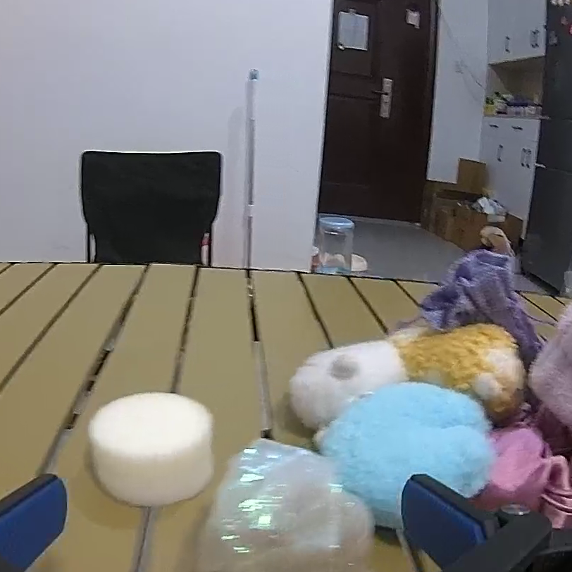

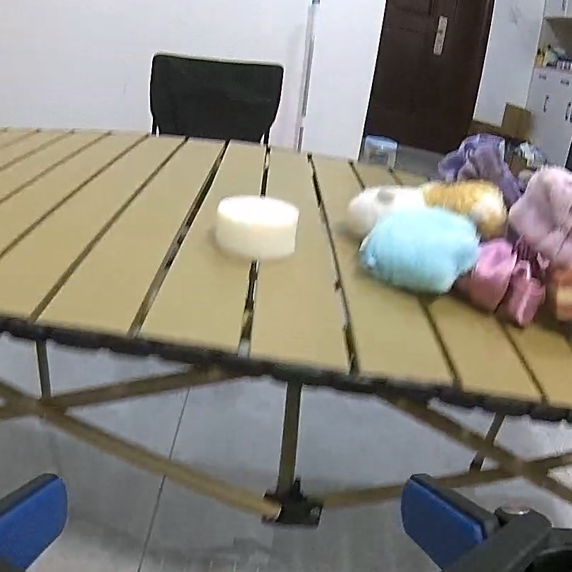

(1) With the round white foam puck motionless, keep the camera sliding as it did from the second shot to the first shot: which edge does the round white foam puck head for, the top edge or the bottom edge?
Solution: The bottom edge.
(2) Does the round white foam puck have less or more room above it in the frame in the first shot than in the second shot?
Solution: More.
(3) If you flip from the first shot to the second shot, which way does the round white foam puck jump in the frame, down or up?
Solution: Up.
